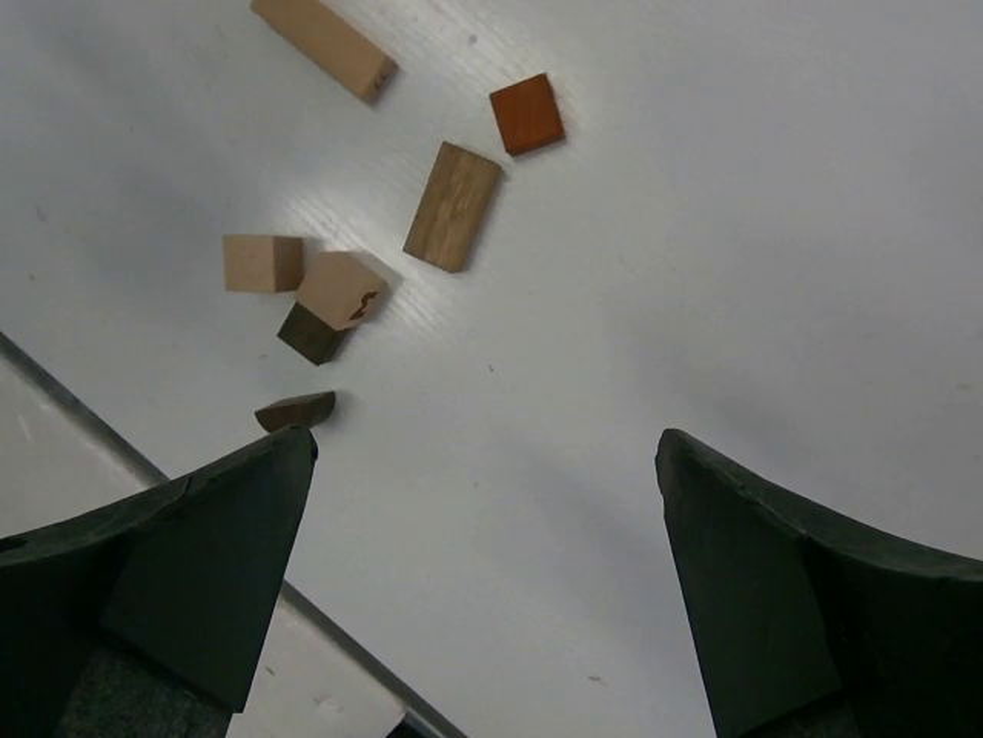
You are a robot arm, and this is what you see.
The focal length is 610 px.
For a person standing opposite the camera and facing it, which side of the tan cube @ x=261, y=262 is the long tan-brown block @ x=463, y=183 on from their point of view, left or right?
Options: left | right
left
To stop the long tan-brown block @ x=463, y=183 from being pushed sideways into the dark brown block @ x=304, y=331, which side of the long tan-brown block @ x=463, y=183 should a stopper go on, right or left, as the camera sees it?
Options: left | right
left
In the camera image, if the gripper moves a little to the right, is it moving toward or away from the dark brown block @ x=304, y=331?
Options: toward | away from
away from
